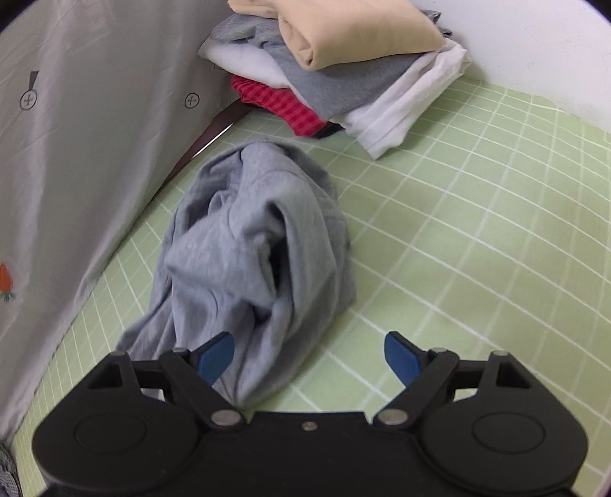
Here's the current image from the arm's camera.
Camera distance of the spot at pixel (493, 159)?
roughly 25.5 centimeters

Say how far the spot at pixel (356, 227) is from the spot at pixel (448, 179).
roughly 11.1 centimeters

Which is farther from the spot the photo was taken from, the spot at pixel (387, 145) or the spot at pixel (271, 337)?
the spot at pixel (387, 145)

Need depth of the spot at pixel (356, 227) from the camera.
roughly 26.6 centimeters

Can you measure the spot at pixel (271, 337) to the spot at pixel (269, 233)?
roughly 6.7 centimeters

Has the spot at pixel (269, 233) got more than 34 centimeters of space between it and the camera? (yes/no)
no

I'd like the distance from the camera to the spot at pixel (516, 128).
roughly 26.6 centimeters

